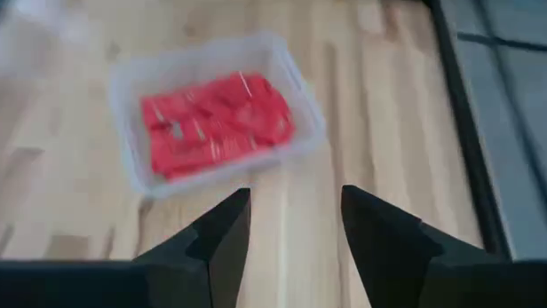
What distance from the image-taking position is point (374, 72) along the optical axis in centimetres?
47.8

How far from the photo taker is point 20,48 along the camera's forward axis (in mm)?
431

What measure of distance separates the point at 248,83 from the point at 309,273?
0.269 m

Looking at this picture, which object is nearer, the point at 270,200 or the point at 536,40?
the point at 270,200

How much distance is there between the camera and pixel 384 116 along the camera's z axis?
444mm

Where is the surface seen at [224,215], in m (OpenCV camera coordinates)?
(-0.014, 0.017, 0.079)

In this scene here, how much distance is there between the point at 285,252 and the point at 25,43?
0.497m

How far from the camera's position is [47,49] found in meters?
0.435

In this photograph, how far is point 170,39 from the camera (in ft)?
1.525

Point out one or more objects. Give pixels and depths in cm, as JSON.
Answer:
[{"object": "red candy", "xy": [218, 122], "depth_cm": 38.4}]

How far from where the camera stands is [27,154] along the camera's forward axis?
368 millimetres

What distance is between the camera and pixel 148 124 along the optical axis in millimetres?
382

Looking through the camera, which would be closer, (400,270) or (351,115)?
(400,270)

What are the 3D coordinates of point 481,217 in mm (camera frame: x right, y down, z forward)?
(284, 86, 391)

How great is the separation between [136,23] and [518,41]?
92.99 inches

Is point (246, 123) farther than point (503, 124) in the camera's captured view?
No

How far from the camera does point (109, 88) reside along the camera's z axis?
419 millimetres

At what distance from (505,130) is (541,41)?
0.872m
